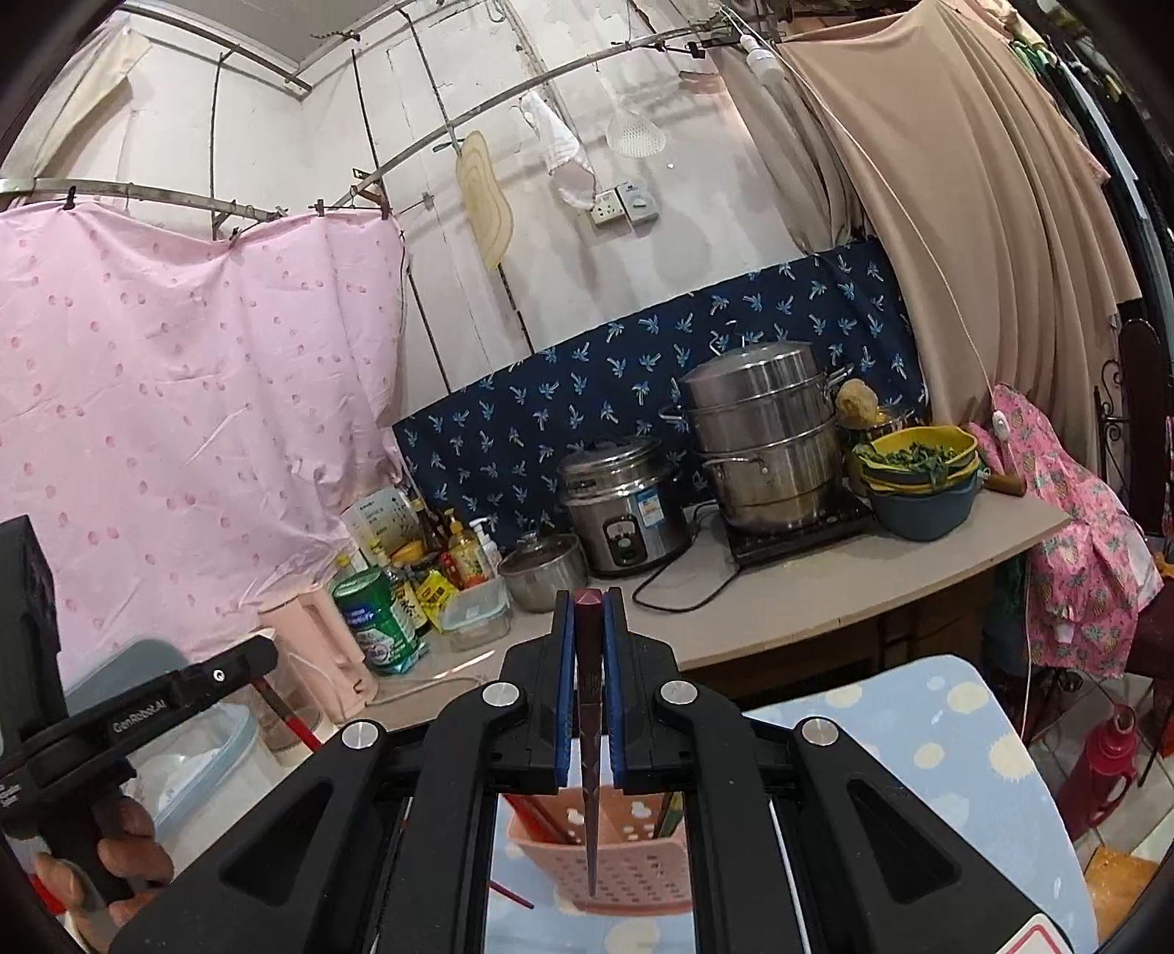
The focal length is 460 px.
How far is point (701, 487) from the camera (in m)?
1.158
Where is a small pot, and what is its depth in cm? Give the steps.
Position in the image: (548, 564)
Edges: (511, 594), (580, 543)
Span in pixels = √((580 - 511)² + (594 - 543)²) = 86 px
Real span ≈ 18.1 cm
Depth = focal length × real span / span in pixels = 460 × 18.1 / 86 = 96.8 cm
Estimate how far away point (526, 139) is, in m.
1.042
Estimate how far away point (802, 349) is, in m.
0.698
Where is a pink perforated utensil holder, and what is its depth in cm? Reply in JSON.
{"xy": [642, 875], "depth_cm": 25.7}
